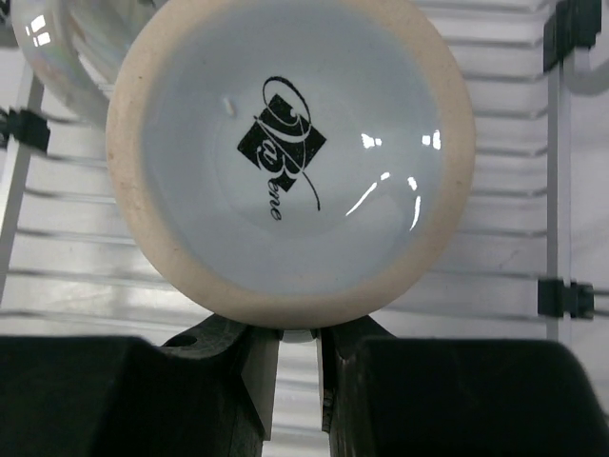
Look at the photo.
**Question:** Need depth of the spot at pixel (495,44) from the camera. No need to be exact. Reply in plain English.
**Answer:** In camera coordinates, the spot at pixel (495,44) has a depth of 27 centimetres.

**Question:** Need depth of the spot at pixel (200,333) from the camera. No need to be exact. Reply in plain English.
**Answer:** In camera coordinates, the spot at pixel (200,333) has a depth of 8 centimetres.

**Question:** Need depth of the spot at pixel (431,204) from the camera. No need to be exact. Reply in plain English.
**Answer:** In camera coordinates, the spot at pixel (431,204) has a depth of 7 centimetres.

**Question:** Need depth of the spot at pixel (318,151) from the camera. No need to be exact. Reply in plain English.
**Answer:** In camera coordinates, the spot at pixel (318,151) has a depth of 7 centimetres.

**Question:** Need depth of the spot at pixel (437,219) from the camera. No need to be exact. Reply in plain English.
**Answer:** In camera coordinates, the spot at pixel (437,219) has a depth of 7 centimetres.

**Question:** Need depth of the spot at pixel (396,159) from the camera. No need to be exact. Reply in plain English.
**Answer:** In camera coordinates, the spot at pixel (396,159) has a depth of 7 centimetres.

